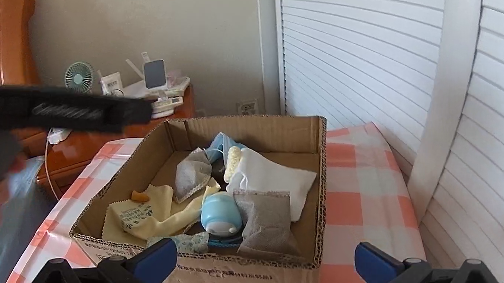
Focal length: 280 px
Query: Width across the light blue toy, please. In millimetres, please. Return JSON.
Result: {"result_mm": 41}
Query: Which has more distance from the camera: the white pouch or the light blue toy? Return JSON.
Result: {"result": "white pouch"}
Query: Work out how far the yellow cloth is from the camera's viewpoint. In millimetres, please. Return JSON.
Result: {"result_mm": 317}
